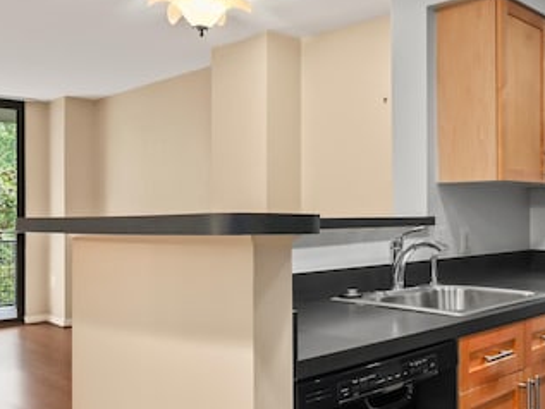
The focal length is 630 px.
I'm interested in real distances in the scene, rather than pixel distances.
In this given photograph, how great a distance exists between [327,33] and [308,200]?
1.19 metres

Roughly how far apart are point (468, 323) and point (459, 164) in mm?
1089

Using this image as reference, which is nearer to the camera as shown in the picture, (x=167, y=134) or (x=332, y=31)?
(x=332, y=31)

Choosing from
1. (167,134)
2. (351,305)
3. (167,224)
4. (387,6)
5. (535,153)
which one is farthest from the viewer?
(167,134)

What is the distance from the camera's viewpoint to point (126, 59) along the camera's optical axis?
17.5 feet

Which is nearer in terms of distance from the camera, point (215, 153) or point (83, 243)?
point (83, 243)

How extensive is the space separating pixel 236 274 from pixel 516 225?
242cm

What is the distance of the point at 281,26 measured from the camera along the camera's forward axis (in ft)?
14.3

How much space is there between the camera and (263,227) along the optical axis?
1.08m

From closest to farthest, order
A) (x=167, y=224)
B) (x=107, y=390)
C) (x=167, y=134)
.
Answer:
(x=167, y=224), (x=107, y=390), (x=167, y=134)

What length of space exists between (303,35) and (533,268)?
7.77ft

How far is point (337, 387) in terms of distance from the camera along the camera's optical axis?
137 centimetres

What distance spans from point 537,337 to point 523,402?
0.23m

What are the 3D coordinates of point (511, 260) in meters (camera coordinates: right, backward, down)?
(1.24, -3.12, 0.29)

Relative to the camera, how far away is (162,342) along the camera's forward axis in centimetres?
139

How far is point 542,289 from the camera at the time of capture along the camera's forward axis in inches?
93.7

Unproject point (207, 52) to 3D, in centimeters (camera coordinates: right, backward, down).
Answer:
(-50, -505, -119)

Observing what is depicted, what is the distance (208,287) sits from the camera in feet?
4.13

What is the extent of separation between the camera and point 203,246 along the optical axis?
1272 millimetres

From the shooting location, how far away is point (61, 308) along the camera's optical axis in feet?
23.0

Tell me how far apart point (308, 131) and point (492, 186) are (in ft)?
6.02

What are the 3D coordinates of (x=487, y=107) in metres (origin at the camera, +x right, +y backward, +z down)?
(0.89, -2.52, -0.40)

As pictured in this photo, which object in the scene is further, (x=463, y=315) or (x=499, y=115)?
(x=499, y=115)
